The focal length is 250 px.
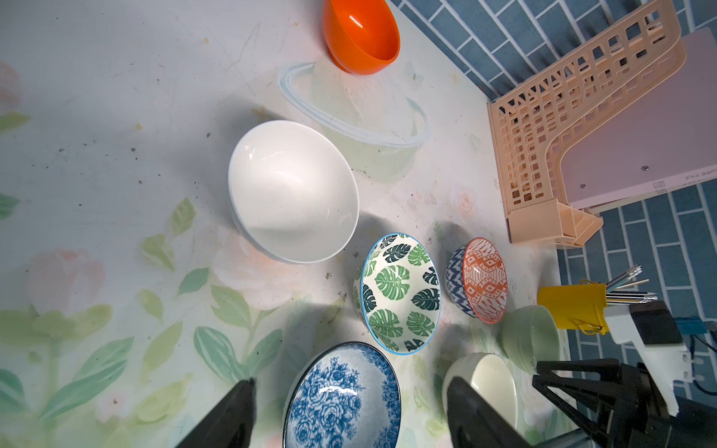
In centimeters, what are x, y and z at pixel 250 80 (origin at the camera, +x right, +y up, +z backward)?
(-10.8, 15.9, -27.0)

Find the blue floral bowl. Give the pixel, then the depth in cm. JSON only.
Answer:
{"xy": [344, 400], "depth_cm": 25.8}

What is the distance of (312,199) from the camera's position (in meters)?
0.271

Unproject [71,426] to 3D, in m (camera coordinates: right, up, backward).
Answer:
(-0.183, -0.114, -0.163)

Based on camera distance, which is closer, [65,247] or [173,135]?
[65,247]

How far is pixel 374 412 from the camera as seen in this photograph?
0.839 feet

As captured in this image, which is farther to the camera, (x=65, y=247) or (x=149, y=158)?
(x=149, y=158)

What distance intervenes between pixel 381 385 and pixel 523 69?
0.721 meters

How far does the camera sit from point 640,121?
0.493 meters

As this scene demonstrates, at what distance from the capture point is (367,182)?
342 millimetres

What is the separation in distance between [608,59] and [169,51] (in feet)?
2.329

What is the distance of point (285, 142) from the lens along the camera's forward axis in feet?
0.762

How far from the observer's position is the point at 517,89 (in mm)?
560

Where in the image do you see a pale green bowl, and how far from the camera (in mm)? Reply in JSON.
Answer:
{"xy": [530, 337], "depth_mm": 407}

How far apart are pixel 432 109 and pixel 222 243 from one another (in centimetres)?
42.3

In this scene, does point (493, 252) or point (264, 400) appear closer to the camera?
point (264, 400)

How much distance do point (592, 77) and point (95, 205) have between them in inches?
30.80

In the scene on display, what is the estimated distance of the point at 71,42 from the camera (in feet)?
0.638

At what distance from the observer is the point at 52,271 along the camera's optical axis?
0.559ft
